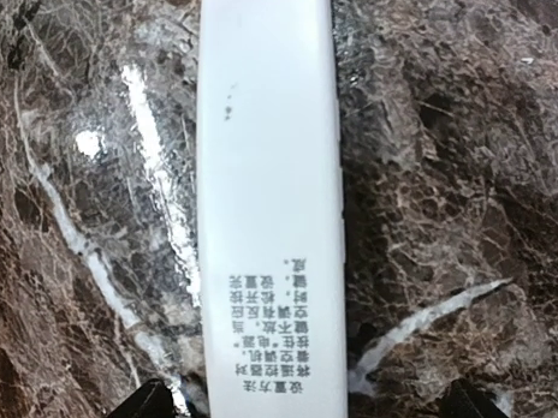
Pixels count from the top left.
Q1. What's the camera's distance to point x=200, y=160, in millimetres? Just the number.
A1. 80

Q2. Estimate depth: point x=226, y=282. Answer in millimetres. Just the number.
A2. 78

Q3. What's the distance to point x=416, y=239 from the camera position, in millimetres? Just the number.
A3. 98

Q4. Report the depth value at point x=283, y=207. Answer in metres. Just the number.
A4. 0.077

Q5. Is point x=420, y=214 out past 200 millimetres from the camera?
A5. No

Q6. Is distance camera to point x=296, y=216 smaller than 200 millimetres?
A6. Yes

